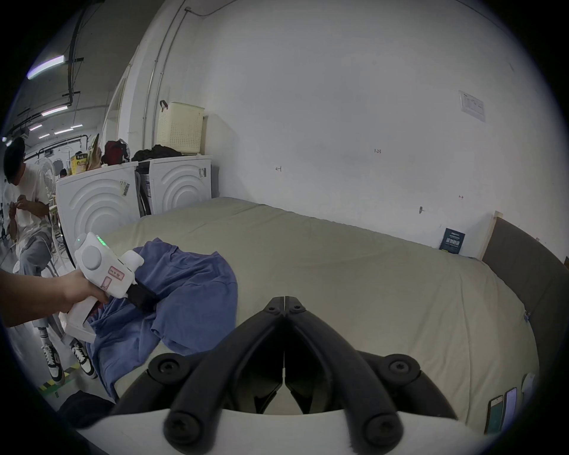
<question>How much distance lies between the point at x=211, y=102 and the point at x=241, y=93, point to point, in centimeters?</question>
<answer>Roughly 39.3 cm in a straight line.</answer>
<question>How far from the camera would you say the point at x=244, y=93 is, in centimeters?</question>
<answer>I'd say 107.1 cm.</answer>
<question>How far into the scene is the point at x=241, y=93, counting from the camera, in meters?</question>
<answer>It's roughly 1.079 m from the lens.</answer>
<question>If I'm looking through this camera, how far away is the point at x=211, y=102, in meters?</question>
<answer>It's 1.239 m away.</answer>
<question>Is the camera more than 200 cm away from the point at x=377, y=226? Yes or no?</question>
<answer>no</answer>
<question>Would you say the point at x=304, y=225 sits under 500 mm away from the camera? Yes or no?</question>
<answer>no</answer>
